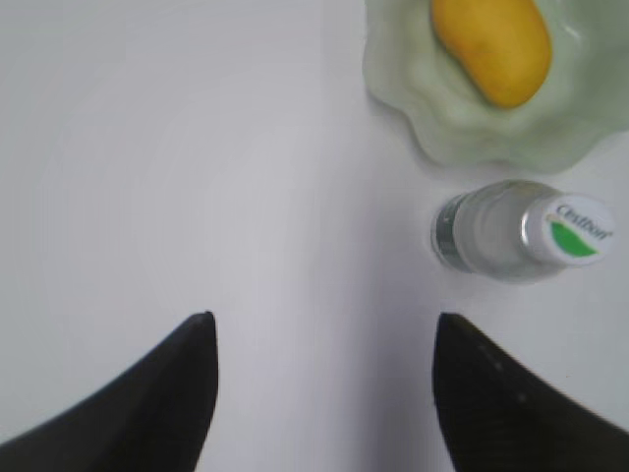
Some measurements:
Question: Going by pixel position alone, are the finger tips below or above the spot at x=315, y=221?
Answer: Below.

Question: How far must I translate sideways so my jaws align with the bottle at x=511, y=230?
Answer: 8.7cm right.

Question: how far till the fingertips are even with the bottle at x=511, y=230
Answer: Approx. 10.6cm.

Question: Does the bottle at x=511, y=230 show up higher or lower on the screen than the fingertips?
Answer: Higher.

